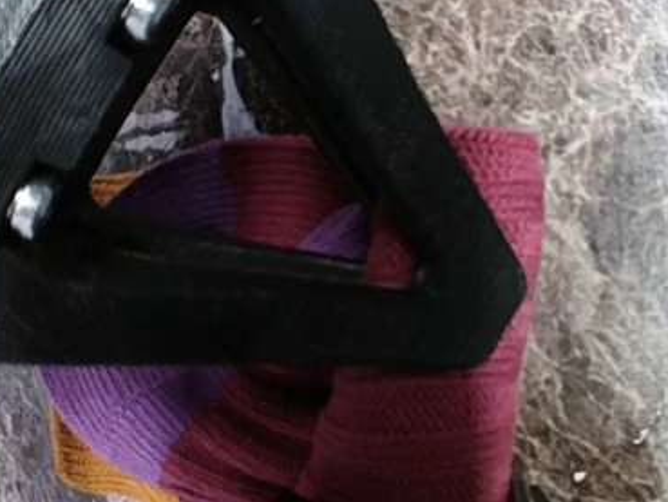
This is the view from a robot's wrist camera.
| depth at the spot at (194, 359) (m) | 0.07 |
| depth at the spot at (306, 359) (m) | 0.07 |
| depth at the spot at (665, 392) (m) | 0.10 |
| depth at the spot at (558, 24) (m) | 0.10 |
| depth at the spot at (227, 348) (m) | 0.07 |
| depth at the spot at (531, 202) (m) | 0.09 |
